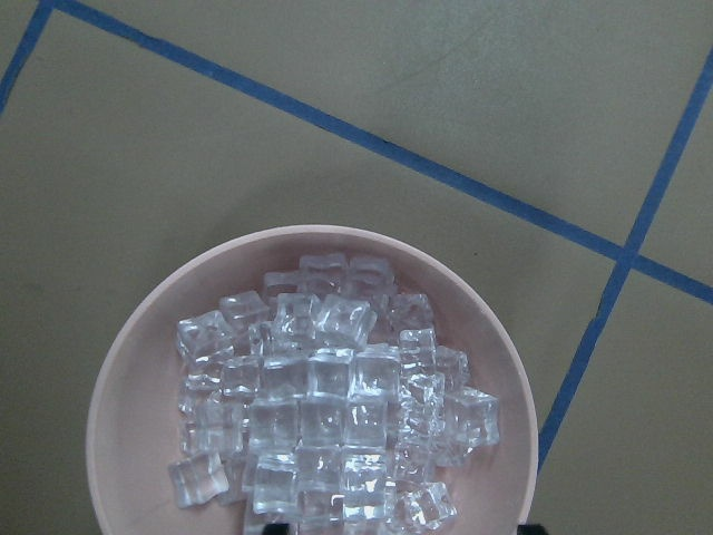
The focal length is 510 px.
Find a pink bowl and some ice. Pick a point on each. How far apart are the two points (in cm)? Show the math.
Pink bowl: at (132, 428), depth ≈ 25.6 cm
Ice: at (198, 479), depth ≈ 27.7 cm
Offset in the image plane ≈ 4.3 cm
Depth offset = 27.7 − 25.6 = 2.1 cm
Total distance = √(offset in the image plane² + depth offset²) = √(4.3² + 2.1²) = 4.8 cm
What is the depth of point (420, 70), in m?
0.329
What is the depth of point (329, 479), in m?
0.266
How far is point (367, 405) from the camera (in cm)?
26.9
